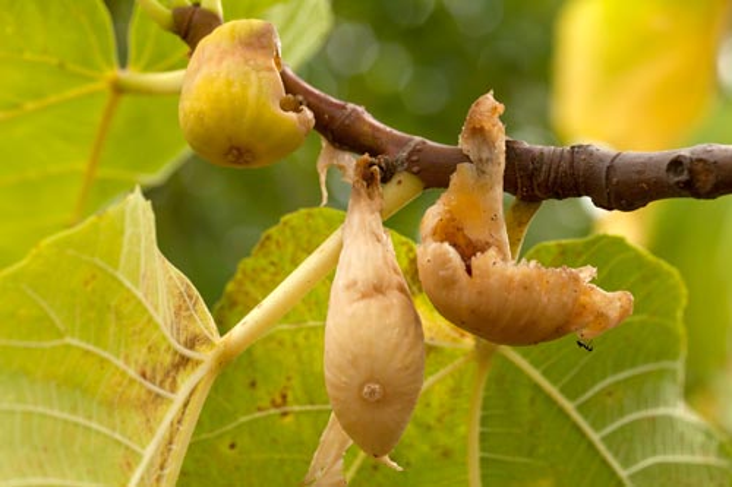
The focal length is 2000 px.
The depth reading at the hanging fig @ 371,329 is 529 millimeters.
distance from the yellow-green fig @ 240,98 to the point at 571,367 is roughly 198 millimeters
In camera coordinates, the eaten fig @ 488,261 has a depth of 538 millimeters.
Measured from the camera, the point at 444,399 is 693 millimeters away.
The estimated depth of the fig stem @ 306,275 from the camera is 581 millimeters.
